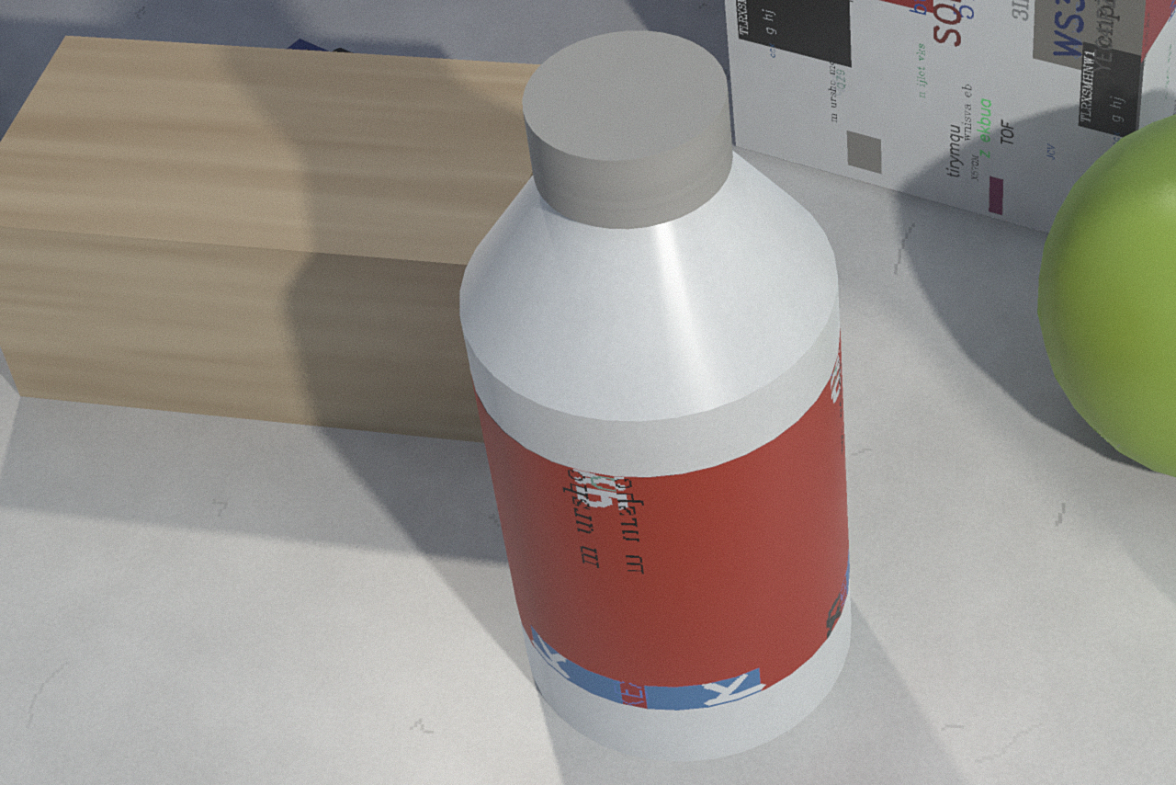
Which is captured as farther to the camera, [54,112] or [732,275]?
[54,112]

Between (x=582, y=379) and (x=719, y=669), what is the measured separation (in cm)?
6.8

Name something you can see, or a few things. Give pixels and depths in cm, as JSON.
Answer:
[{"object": "block", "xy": [254, 230], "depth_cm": 44.5}]

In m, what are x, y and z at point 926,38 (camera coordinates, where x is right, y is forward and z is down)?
(0.068, 0.472, -0.071)

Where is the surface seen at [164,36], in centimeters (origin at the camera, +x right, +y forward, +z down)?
(-10.4, 57.5, -8.7)

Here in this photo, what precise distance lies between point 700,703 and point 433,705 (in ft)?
0.177

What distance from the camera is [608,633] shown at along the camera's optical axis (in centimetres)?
38.6

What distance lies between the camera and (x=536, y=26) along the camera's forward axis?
56.2cm

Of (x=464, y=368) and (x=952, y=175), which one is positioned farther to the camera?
(x=952, y=175)

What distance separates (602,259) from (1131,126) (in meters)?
0.161

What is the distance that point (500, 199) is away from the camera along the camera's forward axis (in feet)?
1.455

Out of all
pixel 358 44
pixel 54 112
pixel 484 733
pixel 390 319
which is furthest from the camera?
pixel 358 44

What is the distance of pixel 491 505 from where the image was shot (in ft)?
1.493

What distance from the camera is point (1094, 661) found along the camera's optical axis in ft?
1.359

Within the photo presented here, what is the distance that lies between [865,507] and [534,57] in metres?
0.162

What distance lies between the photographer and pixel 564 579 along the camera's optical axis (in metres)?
0.382

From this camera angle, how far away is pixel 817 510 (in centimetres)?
38.0

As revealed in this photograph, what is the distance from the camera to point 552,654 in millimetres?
403
